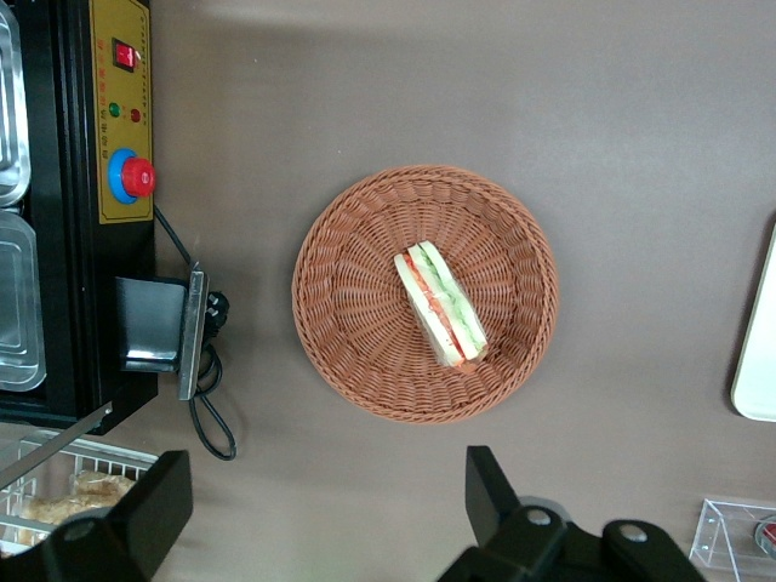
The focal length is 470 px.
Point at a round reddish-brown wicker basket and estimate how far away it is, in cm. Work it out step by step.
Location: (352, 303)
Opposite edges: (292, 294), (558, 294)
Size in pixels = 558 - 292 = 266 px
Physical size ≈ 29.2 cm
Distance = focal length * physical size / size in pixels = 470 * 29.2 / 266 = 51.6 cm
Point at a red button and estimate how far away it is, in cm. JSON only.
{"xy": [127, 176], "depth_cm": 48.8}
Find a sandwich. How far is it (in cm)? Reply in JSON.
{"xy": [443, 303], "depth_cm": 48.2}
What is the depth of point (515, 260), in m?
0.537
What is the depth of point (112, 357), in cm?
51.8
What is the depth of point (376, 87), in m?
0.529
